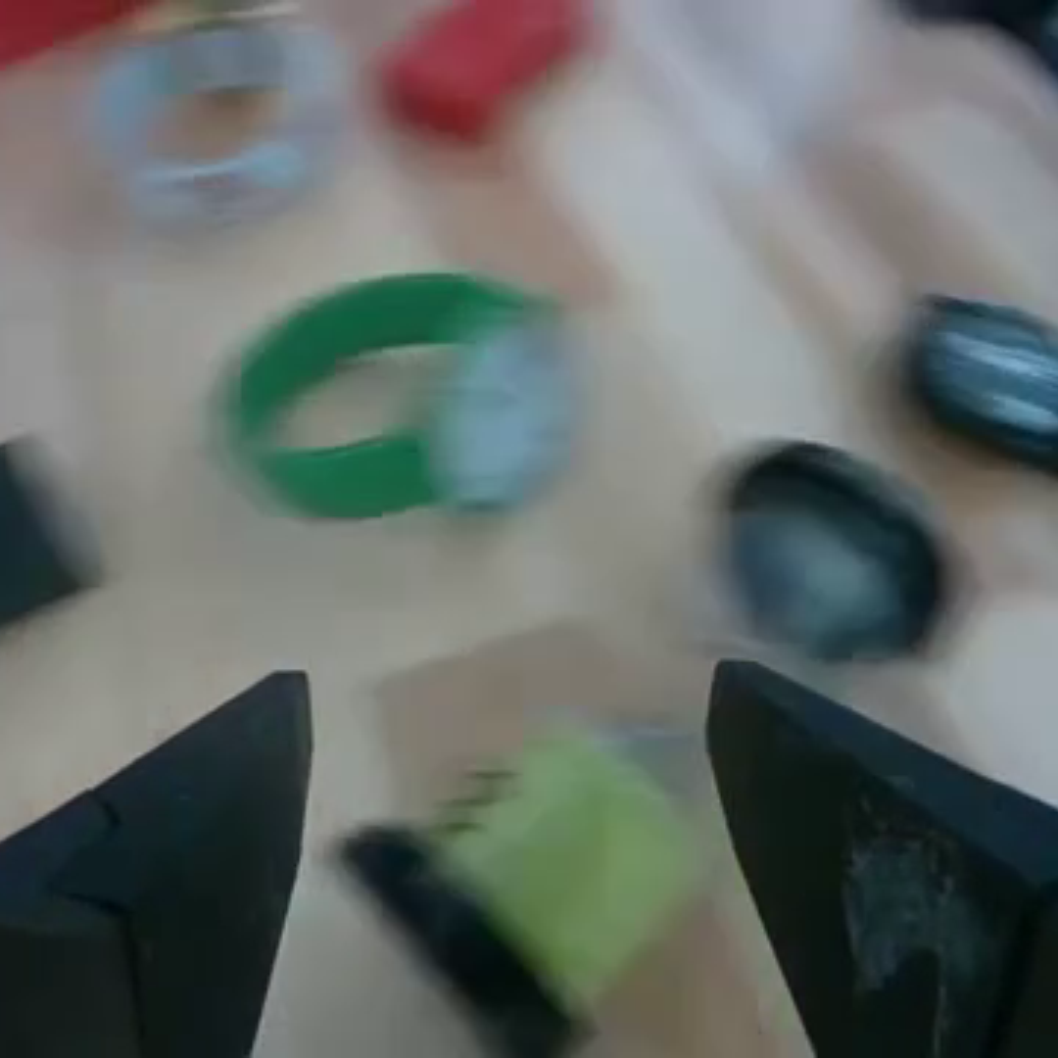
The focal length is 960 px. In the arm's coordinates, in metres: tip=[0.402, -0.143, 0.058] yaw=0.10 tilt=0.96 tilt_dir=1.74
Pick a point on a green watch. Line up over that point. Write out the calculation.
Green watch: pixel (477, 454)
Spot straight below the gripper: (527, 795)
Gap right in the image ≈ -0.006 m
Gap up in the image ≈ 0.070 m
Image right, in the arm's axes = (cos(yaw), sin(yaw)) = (cos(0.10), sin(0.10)) = (0.995, 0.100)
Image up, in the arm's axes = (-sin(yaw), cos(yaw)) = (-0.100, 0.995)
Move = gap right × image right + gap up × image up = -0.006 × (0.995, 0.100) + 0.070 × (-0.100, 0.995) = (-0.013, 0.069) m
Target = tip + move = (0.402, -0.143) + (-0.013, 0.069) = (0.389, -0.074) m
Distance to move = √((-0.013)² + 0.069²) = 0.070 m
Lined up before the move (within 0.02 m)? 0.070 ≥ 0.02, so no
